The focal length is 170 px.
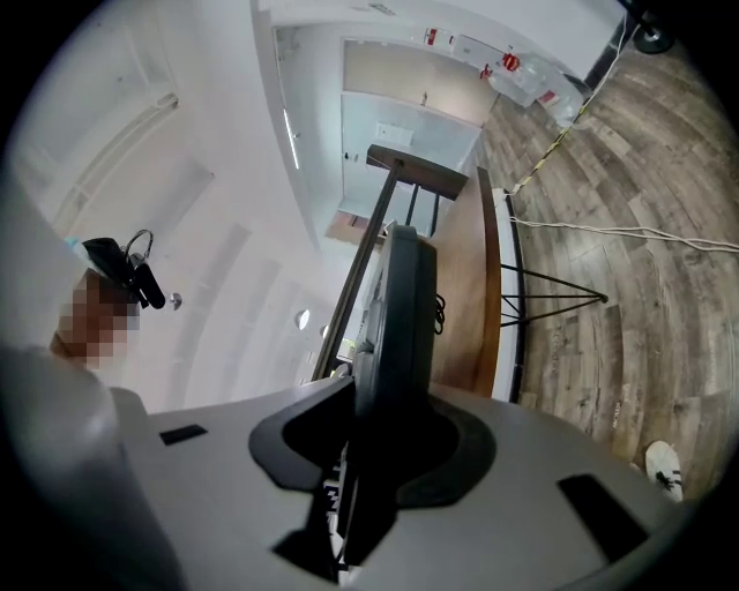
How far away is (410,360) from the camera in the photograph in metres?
0.065

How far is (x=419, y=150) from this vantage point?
2.522 m

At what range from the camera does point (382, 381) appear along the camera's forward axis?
0.209 feet

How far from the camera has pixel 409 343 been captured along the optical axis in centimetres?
6.5

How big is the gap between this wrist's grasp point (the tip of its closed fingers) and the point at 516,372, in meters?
0.906

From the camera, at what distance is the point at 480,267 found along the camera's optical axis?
192 mm

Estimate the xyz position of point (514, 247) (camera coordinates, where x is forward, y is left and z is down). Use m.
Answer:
(0.908, -0.888, -0.294)

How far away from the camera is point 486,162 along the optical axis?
64.34 inches

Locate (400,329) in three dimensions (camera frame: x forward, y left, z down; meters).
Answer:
(0.066, -0.010, 0.013)

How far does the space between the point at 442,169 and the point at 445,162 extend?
6.422 ft

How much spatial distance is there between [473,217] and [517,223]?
3.818ft

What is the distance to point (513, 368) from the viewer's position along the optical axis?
0.654 metres

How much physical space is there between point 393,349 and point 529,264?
1.171m

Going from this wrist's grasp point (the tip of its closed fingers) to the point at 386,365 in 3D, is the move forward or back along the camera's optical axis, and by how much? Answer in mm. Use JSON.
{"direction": "back", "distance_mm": 42}

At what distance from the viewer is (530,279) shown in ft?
2.491

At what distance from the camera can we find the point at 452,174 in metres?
1.243

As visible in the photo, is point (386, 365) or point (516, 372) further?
point (516, 372)

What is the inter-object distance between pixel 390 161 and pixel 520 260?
4.088 feet

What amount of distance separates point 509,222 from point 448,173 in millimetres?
657

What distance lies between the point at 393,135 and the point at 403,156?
194.7 centimetres

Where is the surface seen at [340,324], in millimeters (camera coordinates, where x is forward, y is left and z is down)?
(779, 149, 139)
